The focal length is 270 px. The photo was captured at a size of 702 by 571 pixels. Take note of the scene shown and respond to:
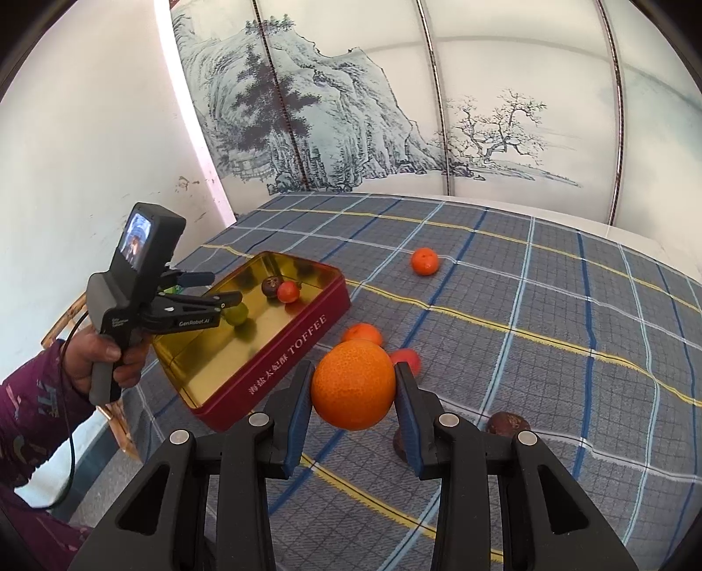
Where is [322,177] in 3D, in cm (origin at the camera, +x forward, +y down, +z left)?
(86.1, -41.1, 10.2)

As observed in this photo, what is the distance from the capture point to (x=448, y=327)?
289 millimetres

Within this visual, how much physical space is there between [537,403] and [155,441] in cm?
41.5

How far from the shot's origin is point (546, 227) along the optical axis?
0.415m

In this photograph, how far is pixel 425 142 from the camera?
64.1 cm

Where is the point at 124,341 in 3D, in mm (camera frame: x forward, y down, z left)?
(170, 38, 197)

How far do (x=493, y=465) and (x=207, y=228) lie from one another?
54.76 inches

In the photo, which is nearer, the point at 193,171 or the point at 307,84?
the point at 307,84

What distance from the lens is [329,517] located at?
0.157m

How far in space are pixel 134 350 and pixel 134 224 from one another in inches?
4.63

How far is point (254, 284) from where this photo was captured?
42.3 centimetres

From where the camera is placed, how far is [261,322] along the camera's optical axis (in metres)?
0.360

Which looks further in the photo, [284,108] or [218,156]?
[218,156]

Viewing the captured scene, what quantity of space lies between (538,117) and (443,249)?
46.8cm

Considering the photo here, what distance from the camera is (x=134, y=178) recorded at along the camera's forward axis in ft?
2.531

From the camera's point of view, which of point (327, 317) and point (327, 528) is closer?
point (327, 528)

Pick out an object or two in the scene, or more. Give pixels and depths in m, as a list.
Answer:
- gold-lined red toffee tin (281, 369): 0.275 m

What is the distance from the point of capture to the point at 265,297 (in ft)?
1.322
